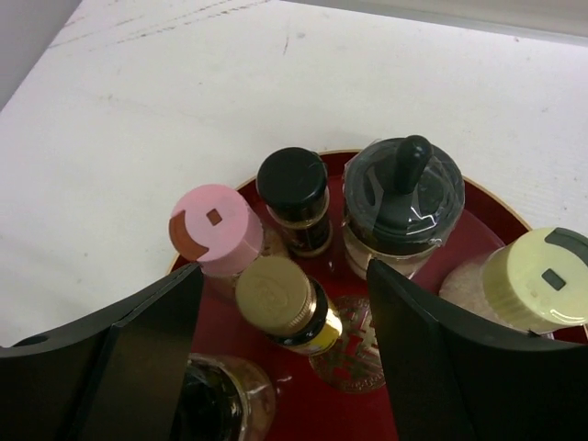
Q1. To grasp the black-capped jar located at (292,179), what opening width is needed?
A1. 3.8 centimetres

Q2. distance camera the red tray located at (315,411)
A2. 25.6 centimetres

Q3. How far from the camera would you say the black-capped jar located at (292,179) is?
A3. 20.6 centimetres

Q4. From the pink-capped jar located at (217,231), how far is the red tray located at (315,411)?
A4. 15.3 centimetres

